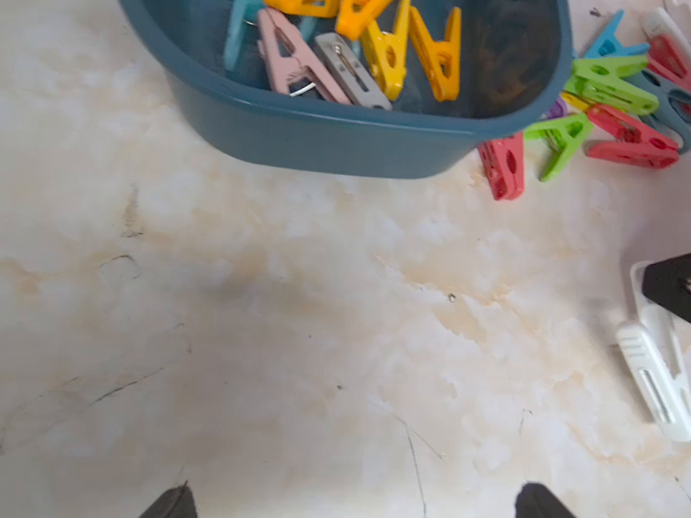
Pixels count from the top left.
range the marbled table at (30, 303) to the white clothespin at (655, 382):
272 millimeters
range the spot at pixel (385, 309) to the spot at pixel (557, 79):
106 millimeters
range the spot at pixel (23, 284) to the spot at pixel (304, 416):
115 millimeters
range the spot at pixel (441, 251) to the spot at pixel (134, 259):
134 millimeters
